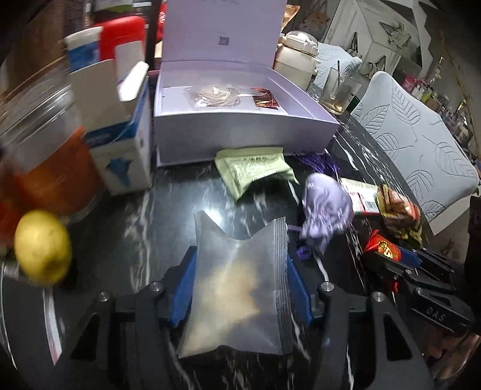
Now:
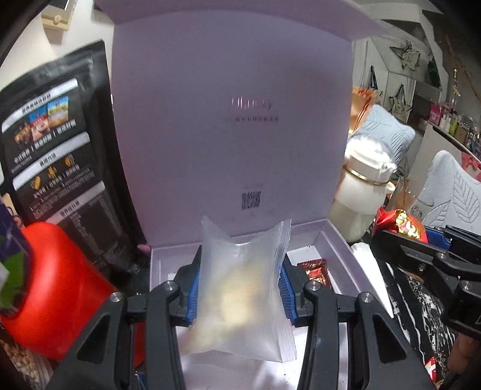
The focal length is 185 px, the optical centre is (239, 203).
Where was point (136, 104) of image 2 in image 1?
out of view
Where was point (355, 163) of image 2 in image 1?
[289, 41]
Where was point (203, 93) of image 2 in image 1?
out of view
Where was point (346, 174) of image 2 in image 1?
[284, 47]
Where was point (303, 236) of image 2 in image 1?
[254, 75]
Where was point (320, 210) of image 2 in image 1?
[266, 60]
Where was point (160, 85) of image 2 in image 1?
out of view
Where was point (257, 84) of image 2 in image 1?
out of view
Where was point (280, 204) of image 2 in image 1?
[240, 47]
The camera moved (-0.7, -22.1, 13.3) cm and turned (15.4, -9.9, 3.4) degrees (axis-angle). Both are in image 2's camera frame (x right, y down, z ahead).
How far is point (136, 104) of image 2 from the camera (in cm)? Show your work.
Match in image 1: out of view, so can't triangulate
Depth ≈ 10.8 cm
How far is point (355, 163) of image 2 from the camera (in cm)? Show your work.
Match in image 1: (289, 41)
Lens distortion: too large to triangulate
Depth ≈ 19.4 cm
